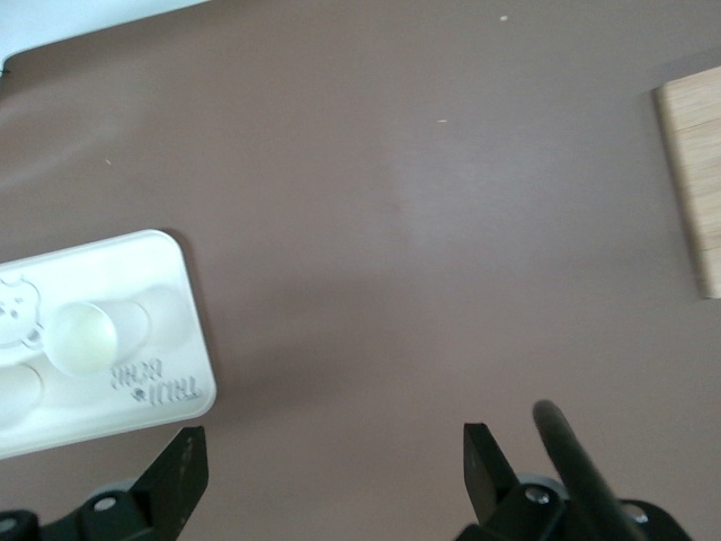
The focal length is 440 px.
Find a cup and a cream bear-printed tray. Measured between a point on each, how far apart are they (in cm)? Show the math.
Cup: pixel (88, 337), depth ≈ 46.9 cm
Cream bear-printed tray: pixel (163, 383), depth ≈ 51.0 cm
Offset across the image ≈ 8.8 cm
Depth offset = 51.0 − 46.9 = 4.1 cm
Distance = √(offset across the image² + depth offset²) = √(8.8² + 4.1²) = 9.7 cm
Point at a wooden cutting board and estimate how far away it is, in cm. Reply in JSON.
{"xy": [690, 100], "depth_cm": 45.0}
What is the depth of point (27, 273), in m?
0.508
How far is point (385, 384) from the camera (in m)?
0.500
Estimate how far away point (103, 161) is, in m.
0.496
